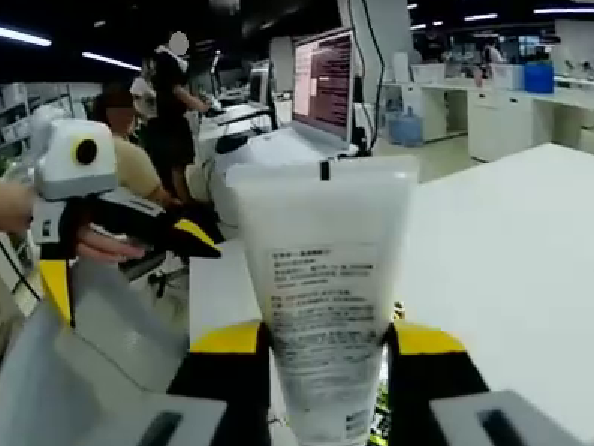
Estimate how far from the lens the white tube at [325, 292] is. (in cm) around 10.4 centimetres
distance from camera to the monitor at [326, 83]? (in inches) around 24.7 inches
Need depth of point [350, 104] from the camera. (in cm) around 54.7 centimetres
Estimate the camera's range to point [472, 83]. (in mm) around 2670 millimetres
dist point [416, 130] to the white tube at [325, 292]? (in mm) around 3601 millimetres
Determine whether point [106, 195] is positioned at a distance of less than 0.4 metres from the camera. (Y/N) Y
